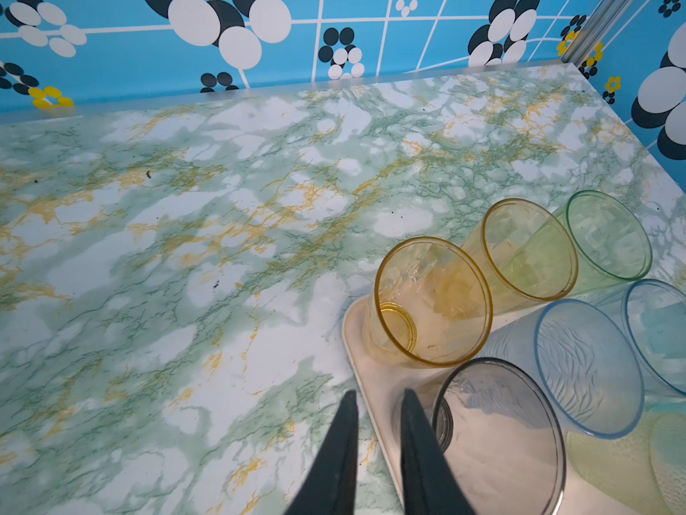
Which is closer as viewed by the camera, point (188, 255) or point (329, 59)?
point (188, 255)

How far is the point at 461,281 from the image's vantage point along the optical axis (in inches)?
8.44

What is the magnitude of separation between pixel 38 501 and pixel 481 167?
1.870 ft

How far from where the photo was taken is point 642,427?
0.22 meters

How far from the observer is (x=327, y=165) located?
0.40 meters

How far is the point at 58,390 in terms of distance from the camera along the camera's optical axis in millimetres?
277

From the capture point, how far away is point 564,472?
0.523 feet

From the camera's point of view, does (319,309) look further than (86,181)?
No

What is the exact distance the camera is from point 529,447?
184 mm

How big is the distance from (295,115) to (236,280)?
24.4cm

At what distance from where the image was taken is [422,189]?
0.40m

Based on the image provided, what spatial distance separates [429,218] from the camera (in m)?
0.39

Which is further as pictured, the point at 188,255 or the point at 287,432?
the point at 188,255

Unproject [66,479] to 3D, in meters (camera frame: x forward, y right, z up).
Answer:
(0.257, -0.210, -0.159)

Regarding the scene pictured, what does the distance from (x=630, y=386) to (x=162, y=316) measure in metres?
0.40

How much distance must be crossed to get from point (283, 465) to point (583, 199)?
1.158 ft

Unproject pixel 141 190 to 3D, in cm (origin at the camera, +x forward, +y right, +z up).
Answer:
(35.4, -22.8, 7.3)
